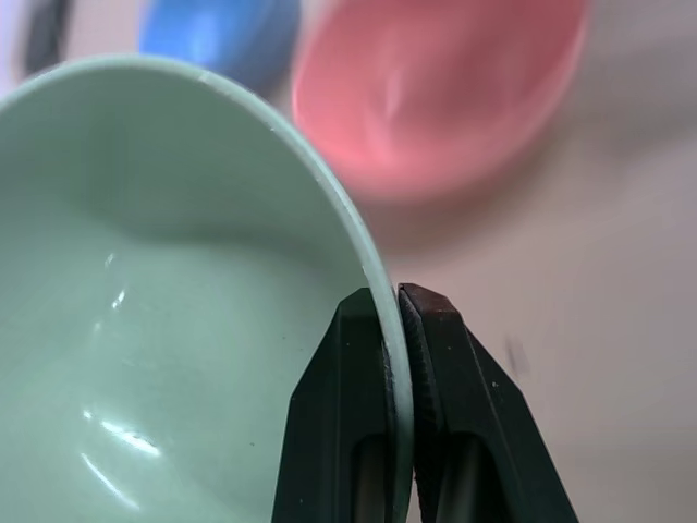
Between the spot at (614, 132) and the spot at (430, 69), how far is it?
(A) 0.429 meters (B) 0.104 meters (C) 0.211 meters (D) 0.870 meters
-> B
Checking: how far is the spot at (279, 134) from my camera right now?
(A) 0.076 meters (B) 0.036 meters
-> A
I'd like the distance from the camera to the spot at (362, 298).
(A) 0.161 meters (B) 0.078 meters
-> B
